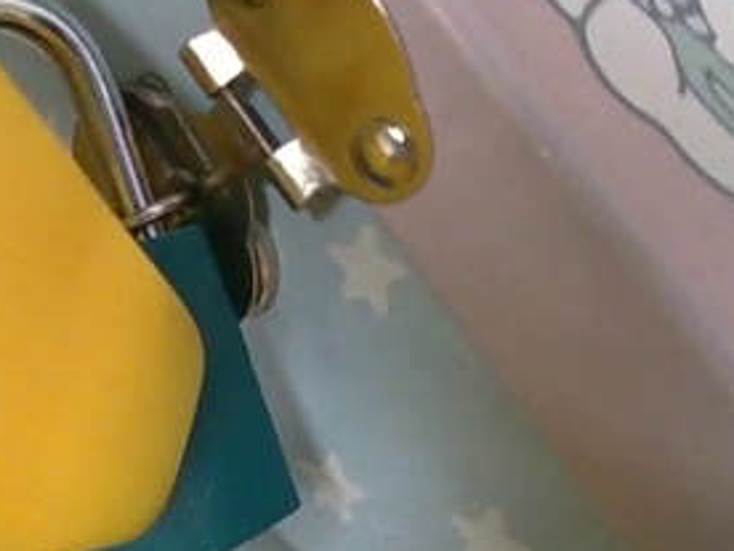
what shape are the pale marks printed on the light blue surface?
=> they're five-pointed stars.
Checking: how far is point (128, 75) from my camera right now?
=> about 3.5 inches
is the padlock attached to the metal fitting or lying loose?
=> it's attached, hanging from the metal fitting.
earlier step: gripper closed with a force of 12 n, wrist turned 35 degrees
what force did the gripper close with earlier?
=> 12 n
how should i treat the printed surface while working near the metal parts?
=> move gently so the metal doesn't scratch the print.
